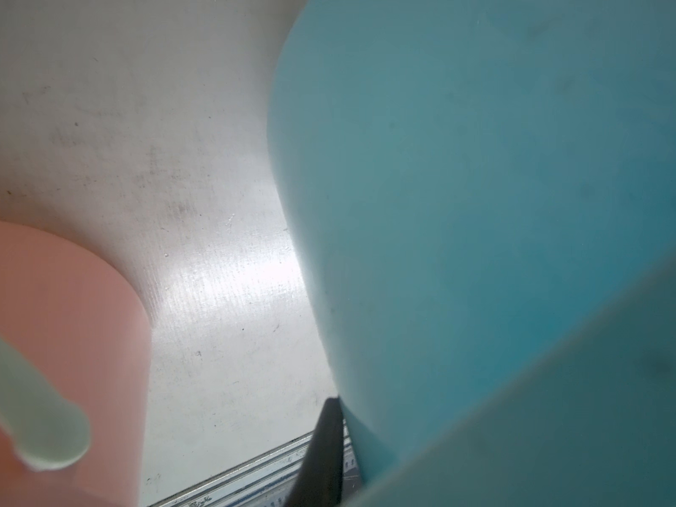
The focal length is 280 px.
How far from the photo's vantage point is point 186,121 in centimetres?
20.4

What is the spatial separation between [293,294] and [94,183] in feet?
0.561

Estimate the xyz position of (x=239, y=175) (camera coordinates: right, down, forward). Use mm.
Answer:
(-77, -58, 230)

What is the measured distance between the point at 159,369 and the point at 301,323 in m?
0.134

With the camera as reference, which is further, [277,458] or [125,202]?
[277,458]

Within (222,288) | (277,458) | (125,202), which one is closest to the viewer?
(125,202)

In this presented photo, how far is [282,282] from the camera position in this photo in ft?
0.931

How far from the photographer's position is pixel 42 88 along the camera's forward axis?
0.174m

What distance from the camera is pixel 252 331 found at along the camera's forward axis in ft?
0.966

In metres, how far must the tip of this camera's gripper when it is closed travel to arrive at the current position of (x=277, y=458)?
0.370

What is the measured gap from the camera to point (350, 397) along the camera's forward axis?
7.4 centimetres

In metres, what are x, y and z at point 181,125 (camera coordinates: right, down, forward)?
(-0.108, -0.083, 0.204)

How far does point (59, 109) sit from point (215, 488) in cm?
39.9

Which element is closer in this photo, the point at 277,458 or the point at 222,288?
the point at 222,288

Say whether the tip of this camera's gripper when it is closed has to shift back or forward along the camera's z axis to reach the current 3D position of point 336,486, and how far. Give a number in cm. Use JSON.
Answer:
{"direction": "back", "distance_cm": 3.1}

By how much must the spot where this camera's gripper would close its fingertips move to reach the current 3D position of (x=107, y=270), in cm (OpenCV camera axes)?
(-16.4, -3.9, 11.1)

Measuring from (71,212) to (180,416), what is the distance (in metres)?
0.209

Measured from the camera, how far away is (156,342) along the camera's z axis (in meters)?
0.261

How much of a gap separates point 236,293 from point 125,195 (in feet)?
0.360

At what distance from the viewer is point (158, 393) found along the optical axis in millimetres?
283

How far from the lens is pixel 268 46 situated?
0.665 feet

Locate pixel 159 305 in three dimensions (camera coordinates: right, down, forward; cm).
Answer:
(-14.9, 4.1, 24.9)

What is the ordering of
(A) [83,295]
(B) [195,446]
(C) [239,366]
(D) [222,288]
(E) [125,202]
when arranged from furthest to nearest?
(B) [195,446] → (C) [239,366] → (D) [222,288] → (E) [125,202] → (A) [83,295]

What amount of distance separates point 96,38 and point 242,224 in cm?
13.3

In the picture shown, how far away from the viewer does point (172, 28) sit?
0.597 feet

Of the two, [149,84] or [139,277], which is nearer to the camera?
[149,84]

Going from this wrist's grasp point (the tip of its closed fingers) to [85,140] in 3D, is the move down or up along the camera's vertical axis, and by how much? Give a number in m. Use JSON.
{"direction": "up", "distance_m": 0.117}
